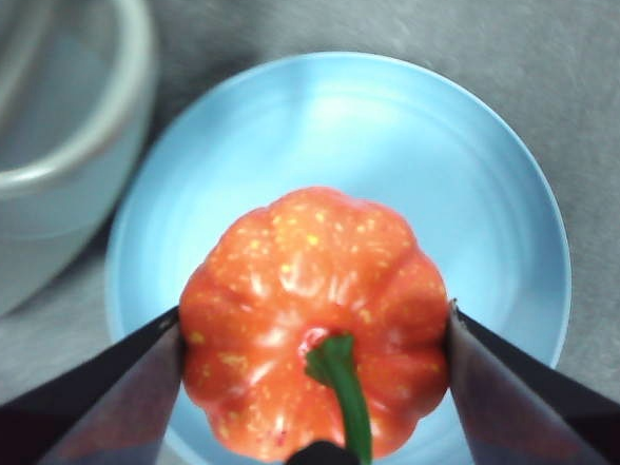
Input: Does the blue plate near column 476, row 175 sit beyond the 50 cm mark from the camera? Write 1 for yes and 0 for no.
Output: 0
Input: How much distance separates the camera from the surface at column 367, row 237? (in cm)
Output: 11.5 cm
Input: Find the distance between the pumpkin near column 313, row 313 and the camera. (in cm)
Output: 10.8 cm
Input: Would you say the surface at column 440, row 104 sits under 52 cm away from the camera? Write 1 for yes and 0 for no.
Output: 1
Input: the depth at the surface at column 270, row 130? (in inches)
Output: 9.3 in
